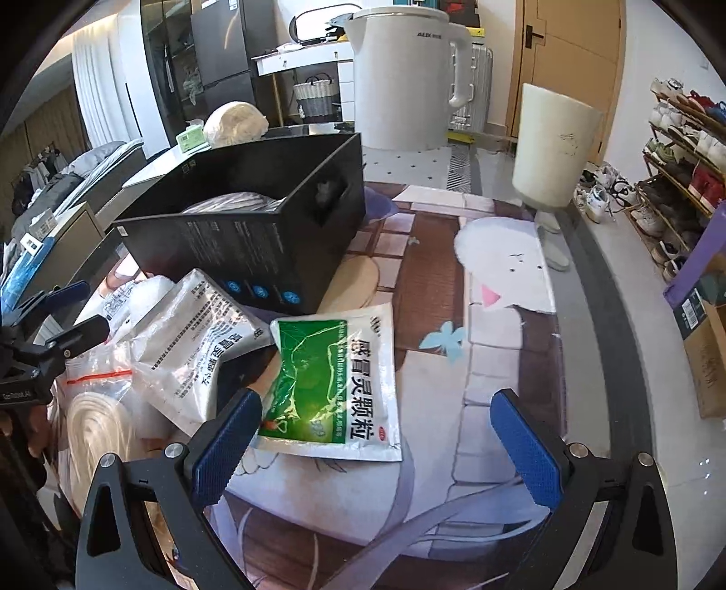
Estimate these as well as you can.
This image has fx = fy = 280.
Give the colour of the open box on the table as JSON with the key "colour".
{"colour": "black"}
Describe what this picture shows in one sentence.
A gripper with blue-padded jaws reaches over a table with a colourful illustrated cover, holding a black box, packets, a white kettle and a white cup, in a room with a shoe rack and a wooden door.
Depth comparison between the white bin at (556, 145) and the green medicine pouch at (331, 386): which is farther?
The farther one is the white bin.
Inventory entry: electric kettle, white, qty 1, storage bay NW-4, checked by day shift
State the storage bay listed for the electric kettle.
Bay NW-4
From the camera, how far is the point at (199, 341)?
About 123 mm.
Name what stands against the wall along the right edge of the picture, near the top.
It is a rack filled with shoes.
